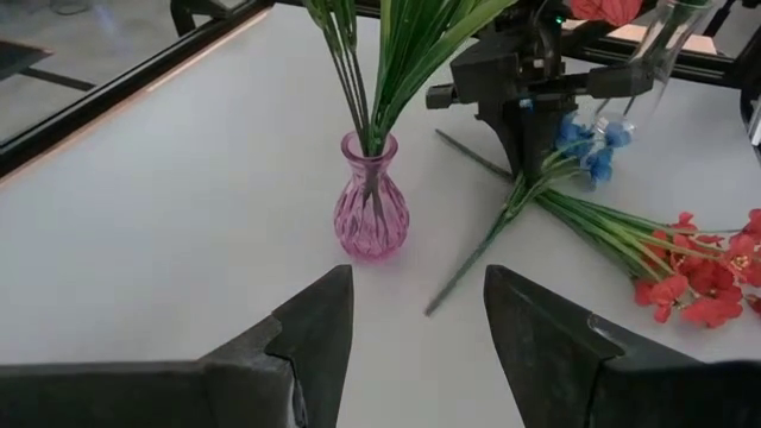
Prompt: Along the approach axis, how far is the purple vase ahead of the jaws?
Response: The approach-axis offset between the TCP and the purple vase is 17.1 cm.

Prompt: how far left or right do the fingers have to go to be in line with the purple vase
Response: The side-to-side move that centers the gripper on the purple vase is 2.0 cm left.

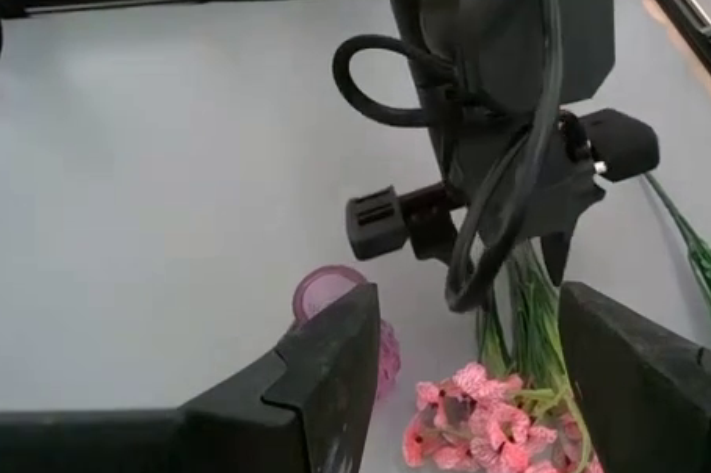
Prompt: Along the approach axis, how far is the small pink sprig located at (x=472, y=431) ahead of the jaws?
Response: The approach-axis offset between the TCP and the small pink sprig located at (x=472, y=431) is 13.0 cm.

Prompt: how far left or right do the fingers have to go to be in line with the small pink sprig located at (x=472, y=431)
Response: The side-to-side move that centers the gripper on the small pink sprig located at (x=472, y=431) is 1.7 cm right.

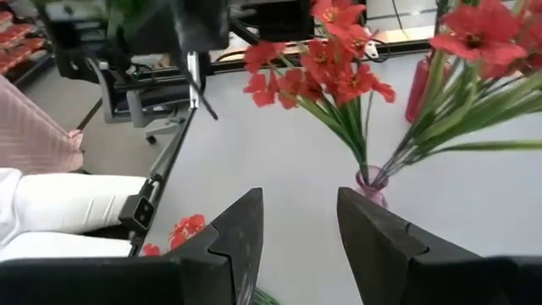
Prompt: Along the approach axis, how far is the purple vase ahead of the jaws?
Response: The approach-axis offset between the TCP and the purple vase is 21.2 cm.

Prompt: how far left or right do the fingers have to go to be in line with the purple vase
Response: The side-to-side move that centers the gripper on the purple vase is 10.8 cm right.

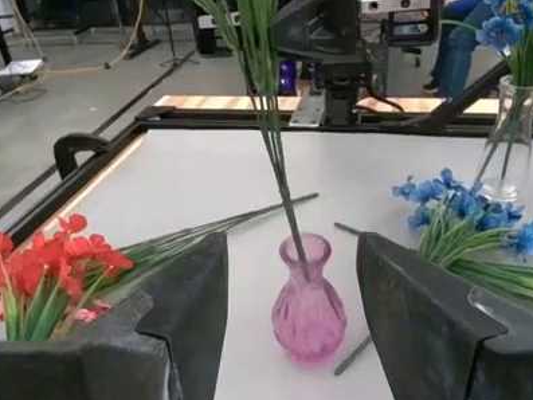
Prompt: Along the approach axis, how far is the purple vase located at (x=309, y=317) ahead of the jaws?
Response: The approach-axis offset between the TCP and the purple vase located at (x=309, y=317) is 18.1 cm.

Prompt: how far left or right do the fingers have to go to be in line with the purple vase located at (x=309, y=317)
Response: The side-to-side move that centers the gripper on the purple vase located at (x=309, y=317) is 3.2 cm right.

